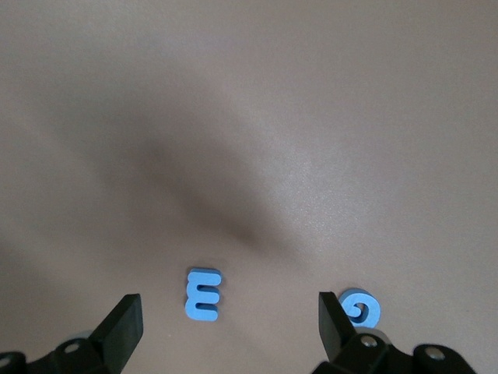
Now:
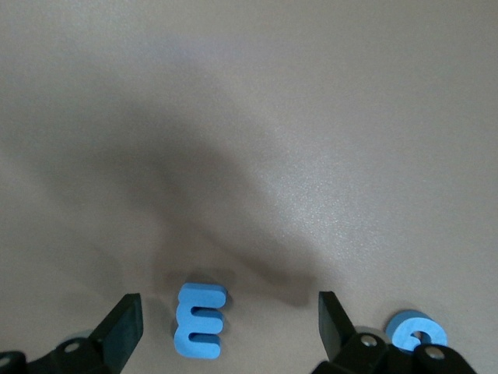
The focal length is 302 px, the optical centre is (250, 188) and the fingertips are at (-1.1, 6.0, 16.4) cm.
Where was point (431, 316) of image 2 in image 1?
[370, 293]
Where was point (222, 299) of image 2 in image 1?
[218, 279]
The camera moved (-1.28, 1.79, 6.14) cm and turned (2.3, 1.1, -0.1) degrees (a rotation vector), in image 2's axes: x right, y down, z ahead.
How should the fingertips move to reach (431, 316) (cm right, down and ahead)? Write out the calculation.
In image 1: (370, 293)
Lens distortion: small
Without the rotation = (370, 293) rotated by (-2.3, -1.1, 0.1) degrees = (365, 306)
Shift in x = 365 - 431 = -66 px
Pixels from centre = 365 - 250 = 115 px
Depth = (focal length · move right - pixels from centre · move ahead) / shift = (302 · (-1.28) - 115 · 6.14) / (-66) = (-386.56 - 706.1) / (-66) = -1092.66 / (-66) = 16.6 cm
Right of the camera ≈ 10.1 cm
Down from the camera ≈ 7.1 cm
From the fingertips = (right, down, depth) - fingertips = (10.1, 7.1, 16.6) - (-1.1, 6.0, 16.4) = (11.2, 1.1, 0.2) cm
If I closed now, would that point be between the fingertips? no
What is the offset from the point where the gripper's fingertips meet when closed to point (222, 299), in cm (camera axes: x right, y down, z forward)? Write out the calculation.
In image 1: (218, 279)
Lens distortion: small, but the point shifts too little to triangulate reliably
Depth by eye ≈ 15.1 cm
Right of the camera = (x - centre x) · depth / focal length = (222 - 250) · 15.1 / 302 = -1.4 cm
Down from the camera = (y - centre y) · depth / focal length = (299 - 188) · 15.1 / 302 = 5.5 cm
From the fingertips = (right, down, depth) - fingertips = (-1.4, 5.5, 15.1) - (-1.1, 6.0, 16.4) = (-0.3, -0.5, -1.3) cm
If I closed now, would that point be between the fingertips? yes
